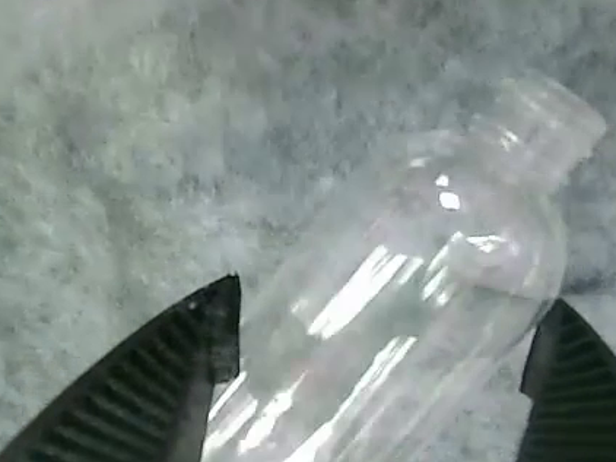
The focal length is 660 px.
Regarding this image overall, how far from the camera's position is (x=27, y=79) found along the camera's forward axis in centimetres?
14.0

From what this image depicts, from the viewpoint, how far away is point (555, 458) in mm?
86

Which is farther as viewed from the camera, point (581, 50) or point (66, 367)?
point (66, 367)

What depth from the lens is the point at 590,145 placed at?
0.134 m

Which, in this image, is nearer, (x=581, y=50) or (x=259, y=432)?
(x=581, y=50)

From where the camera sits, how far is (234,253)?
0.499 feet

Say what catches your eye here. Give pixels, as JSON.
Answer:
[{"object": "capless clear bottle", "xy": [467, 224]}]

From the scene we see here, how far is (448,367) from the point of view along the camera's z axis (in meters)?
0.154

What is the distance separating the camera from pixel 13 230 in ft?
0.502

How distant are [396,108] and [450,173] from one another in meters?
0.018

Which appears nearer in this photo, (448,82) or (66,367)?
(448,82)

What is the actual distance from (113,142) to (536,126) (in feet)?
0.297

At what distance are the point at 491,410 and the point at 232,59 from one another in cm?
10.1

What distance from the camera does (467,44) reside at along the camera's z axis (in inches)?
5.11

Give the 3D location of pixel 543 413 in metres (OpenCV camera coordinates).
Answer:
(0.033, 0.025, 0.094)

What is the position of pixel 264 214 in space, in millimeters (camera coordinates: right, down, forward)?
(-10, -4, 148)

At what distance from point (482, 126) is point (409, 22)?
1.03 inches

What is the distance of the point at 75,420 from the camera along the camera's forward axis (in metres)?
0.096
